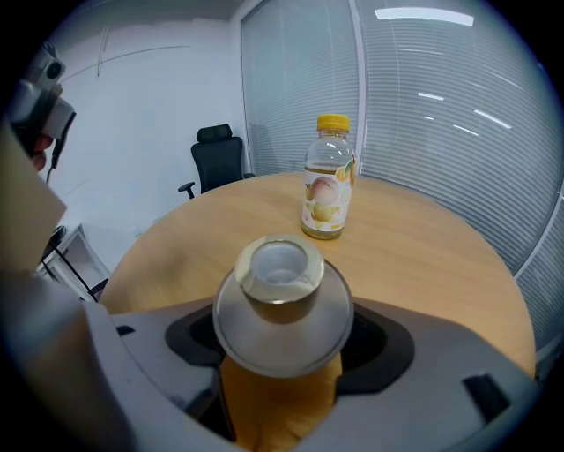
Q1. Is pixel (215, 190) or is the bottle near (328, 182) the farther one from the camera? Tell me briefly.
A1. pixel (215, 190)

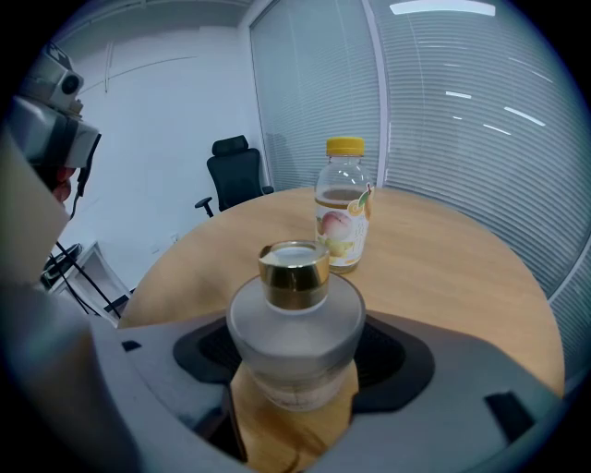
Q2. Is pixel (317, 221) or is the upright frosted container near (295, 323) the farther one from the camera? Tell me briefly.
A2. pixel (317, 221)

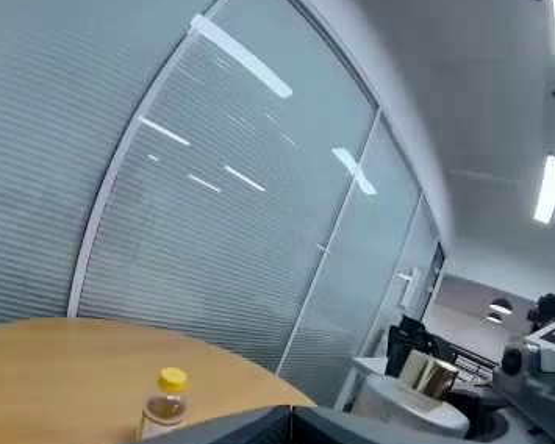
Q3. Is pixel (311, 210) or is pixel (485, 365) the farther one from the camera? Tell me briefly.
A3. pixel (485, 365)

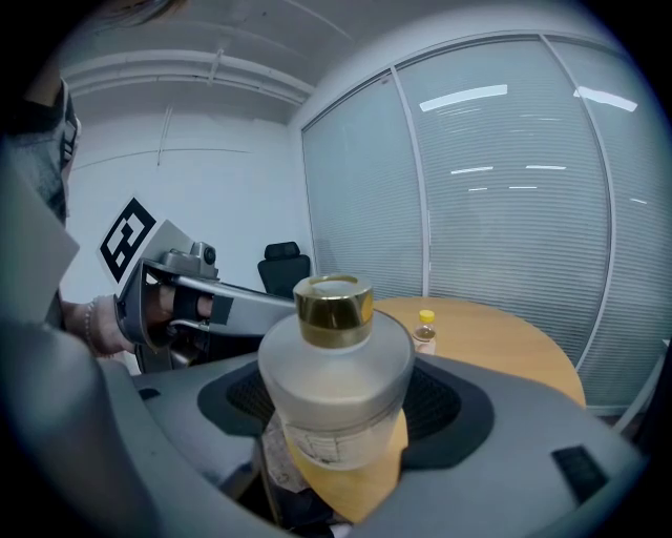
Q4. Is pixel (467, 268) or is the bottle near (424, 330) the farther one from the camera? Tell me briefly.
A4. pixel (467, 268)

